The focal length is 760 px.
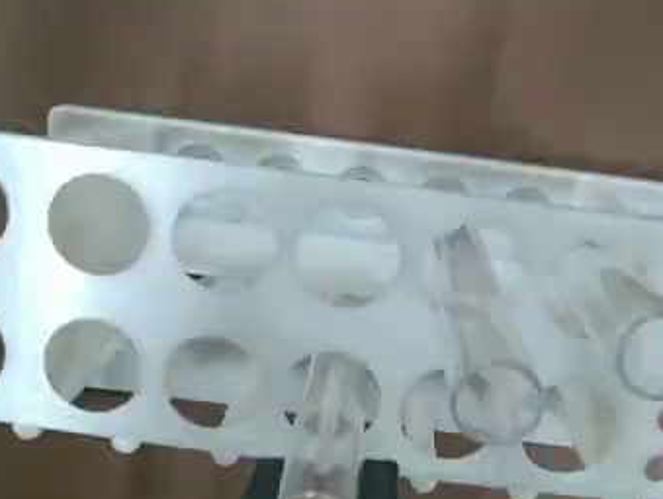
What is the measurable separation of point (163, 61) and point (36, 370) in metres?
0.120

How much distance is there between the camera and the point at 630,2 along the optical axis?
241 millimetres

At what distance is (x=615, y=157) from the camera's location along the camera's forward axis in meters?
0.253

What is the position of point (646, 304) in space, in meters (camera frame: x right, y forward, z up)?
(0.068, 0.160, -0.012)

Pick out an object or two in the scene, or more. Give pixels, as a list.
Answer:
- clear test tube [319, 464]

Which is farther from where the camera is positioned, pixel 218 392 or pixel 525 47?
pixel 525 47

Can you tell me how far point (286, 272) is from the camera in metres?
0.168

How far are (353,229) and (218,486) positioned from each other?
0.157 m

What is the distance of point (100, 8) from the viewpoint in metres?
0.254

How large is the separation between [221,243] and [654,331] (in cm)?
9.9

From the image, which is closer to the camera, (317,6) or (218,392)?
(218,392)

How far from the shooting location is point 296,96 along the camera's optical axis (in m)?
0.256

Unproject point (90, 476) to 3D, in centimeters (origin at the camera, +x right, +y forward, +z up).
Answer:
(-9.2, 29.5, -8.7)

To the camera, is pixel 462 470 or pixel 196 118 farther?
pixel 196 118

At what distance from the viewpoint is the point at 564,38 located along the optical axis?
245mm

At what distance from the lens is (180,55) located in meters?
0.255

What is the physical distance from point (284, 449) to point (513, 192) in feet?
0.390

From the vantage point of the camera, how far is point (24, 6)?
25.5 cm
